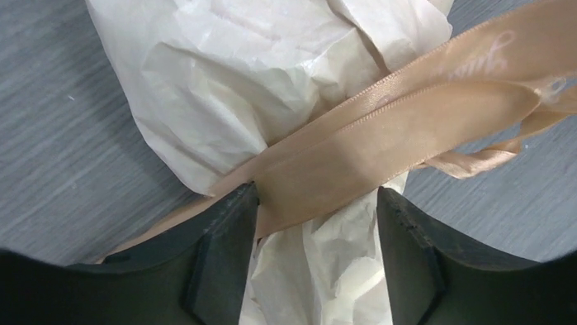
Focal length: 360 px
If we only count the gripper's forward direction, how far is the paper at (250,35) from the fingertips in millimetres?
25 millimeters

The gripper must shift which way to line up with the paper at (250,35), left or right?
left

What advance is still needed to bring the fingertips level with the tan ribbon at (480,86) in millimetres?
7 millimeters

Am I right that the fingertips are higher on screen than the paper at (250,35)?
no

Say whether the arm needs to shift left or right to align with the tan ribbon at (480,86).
right

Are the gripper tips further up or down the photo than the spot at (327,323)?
up

